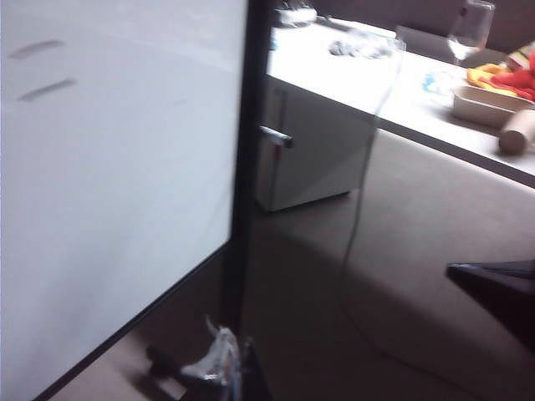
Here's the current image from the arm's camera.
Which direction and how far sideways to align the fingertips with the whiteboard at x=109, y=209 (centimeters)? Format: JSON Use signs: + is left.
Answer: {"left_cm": 15}
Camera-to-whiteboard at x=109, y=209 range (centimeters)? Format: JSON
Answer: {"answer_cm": 36}
